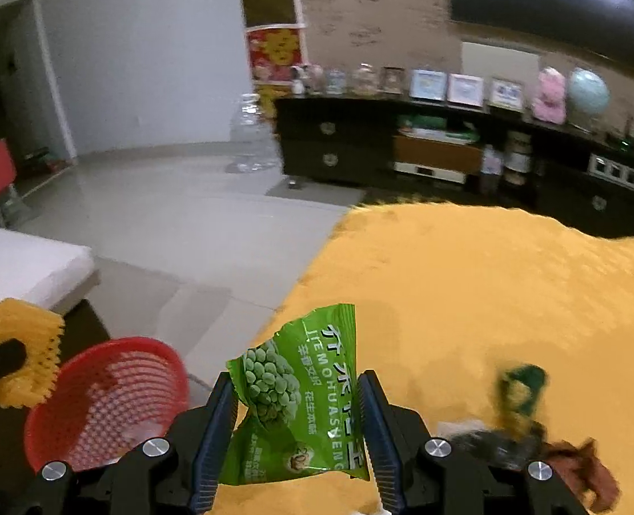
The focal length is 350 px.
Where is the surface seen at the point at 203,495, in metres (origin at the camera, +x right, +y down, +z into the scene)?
(-0.025, 0.052, 0.062)

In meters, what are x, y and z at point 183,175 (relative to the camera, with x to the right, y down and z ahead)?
(-0.801, -0.515, 2.008)

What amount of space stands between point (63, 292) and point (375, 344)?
527mm

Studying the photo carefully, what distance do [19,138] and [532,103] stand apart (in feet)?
17.323

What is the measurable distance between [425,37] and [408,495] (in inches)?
69.71

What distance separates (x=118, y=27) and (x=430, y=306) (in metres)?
2.884

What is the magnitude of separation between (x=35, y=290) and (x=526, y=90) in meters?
1.585

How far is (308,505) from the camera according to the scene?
0.723 ft

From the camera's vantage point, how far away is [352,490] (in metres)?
0.230

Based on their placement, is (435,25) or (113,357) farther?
(435,25)

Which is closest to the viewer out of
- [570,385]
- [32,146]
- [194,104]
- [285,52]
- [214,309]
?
[570,385]

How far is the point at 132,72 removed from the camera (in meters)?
2.157

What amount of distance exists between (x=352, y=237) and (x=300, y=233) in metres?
0.789

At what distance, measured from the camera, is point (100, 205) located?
6.138 feet

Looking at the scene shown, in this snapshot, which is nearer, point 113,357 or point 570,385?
point 570,385

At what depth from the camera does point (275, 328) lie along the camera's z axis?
0.385 m

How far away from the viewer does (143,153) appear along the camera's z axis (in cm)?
255.7

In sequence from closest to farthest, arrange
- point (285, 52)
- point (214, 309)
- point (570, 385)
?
point (570, 385) → point (214, 309) → point (285, 52)

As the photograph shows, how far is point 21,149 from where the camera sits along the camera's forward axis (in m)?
3.322

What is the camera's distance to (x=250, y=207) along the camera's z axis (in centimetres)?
153.0

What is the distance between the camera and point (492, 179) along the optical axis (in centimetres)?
139.4

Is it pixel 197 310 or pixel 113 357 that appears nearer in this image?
pixel 113 357

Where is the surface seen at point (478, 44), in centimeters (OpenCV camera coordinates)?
(73.1, -98.0, 126.3)
